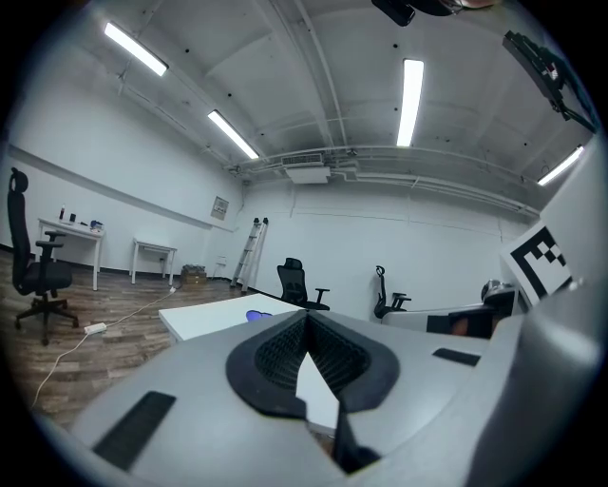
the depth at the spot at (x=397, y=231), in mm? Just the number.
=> 2479
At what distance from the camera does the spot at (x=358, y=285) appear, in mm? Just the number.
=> 2549
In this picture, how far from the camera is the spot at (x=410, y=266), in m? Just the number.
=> 2.279
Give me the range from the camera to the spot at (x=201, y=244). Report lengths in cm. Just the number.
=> 309.2
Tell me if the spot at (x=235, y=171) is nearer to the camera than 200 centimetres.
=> no
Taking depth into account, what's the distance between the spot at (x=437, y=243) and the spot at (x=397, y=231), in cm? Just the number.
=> 84.3
